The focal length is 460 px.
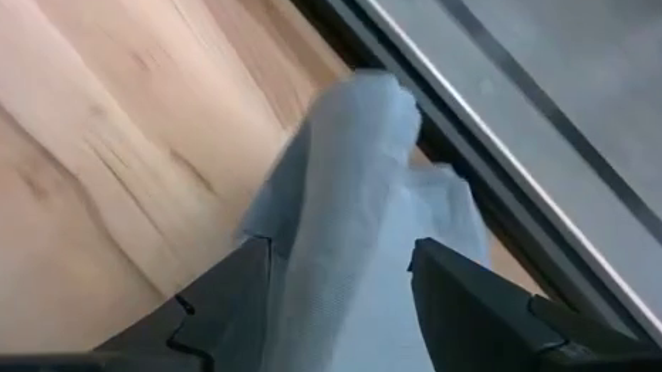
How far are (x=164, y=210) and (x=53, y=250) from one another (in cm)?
4.1

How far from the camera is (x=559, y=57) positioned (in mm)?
1609

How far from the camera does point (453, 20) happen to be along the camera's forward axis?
4.759 feet

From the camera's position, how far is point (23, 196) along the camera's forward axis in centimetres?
16.0

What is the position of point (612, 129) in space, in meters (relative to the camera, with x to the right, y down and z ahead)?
(0.934, -0.186, 1.580)

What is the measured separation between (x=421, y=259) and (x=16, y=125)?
158 millimetres

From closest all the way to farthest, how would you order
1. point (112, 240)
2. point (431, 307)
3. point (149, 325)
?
1. point (149, 325)
2. point (431, 307)
3. point (112, 240)

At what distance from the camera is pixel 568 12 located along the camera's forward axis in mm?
1710

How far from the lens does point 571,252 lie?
0.22 meters

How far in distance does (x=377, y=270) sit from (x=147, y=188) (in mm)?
99

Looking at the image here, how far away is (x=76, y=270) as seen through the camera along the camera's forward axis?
15.9 centimetres

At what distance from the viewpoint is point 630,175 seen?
1.54 metres

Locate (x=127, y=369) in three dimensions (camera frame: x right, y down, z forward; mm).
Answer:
(-18, 16, 39)

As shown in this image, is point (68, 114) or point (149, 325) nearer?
point (149, 325)

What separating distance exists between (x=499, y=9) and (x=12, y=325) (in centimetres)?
171.1

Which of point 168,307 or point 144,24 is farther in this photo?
point 144,24

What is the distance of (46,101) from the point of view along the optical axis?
0.17 metres
